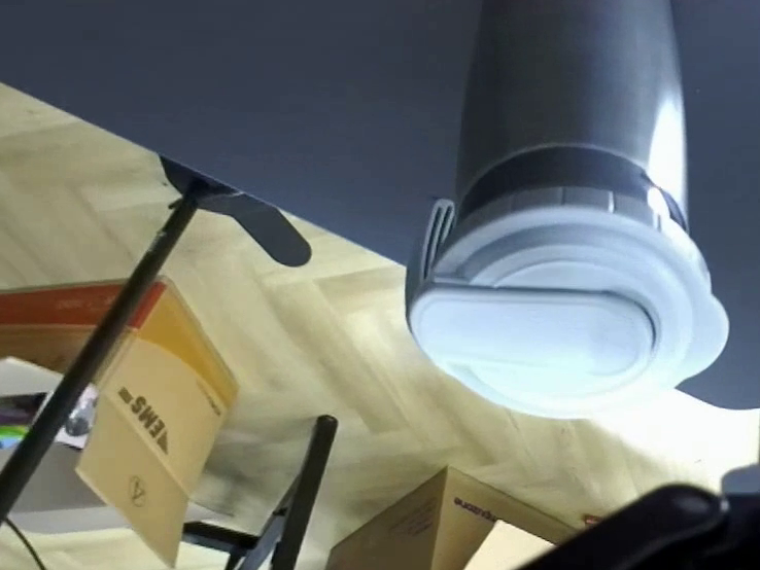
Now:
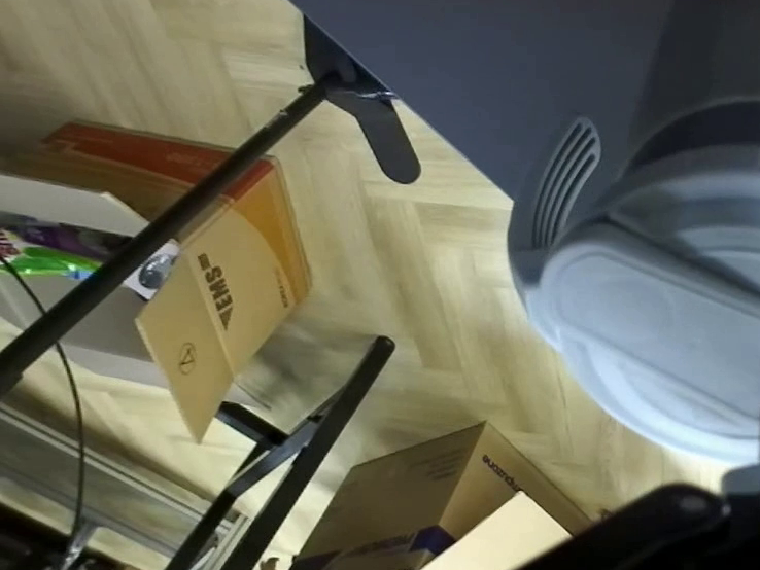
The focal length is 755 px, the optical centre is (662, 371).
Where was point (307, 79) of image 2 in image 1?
[174, 194]
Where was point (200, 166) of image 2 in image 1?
[93, 305]
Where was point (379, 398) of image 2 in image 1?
[338, 475]
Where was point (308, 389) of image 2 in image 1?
[265, 486]
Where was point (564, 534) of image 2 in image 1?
[549, 545]
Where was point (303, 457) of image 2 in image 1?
[279, 553]
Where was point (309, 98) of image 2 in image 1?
[181, 212]
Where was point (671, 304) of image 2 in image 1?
[509, 324]
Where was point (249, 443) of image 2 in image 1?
[222, 556]
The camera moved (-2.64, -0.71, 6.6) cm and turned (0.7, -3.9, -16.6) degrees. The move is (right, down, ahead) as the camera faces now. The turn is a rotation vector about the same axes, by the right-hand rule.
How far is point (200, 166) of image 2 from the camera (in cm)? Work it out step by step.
In image 1: (93, 305)
Lens distortion: small
Without the rotation = (93, 305) rotated by (-0.7, 3.9, 16.6) degrees = (209, 172)
Parallax in x = 209 - 200 = 9 px, too small to triangulate
Estimated depth ≈ 131.4 cm
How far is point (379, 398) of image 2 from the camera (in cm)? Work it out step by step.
In image 1: (338, 475)
Lens distortion: small
Without the rotation = (338, 475) rotated by (-0.7, 3.9, 16.6) degrees = (379, 394)
Parallax in y = 394 - 398 = -4 px, too small to triangulate
Estimated depth ≈ 184.6 cm
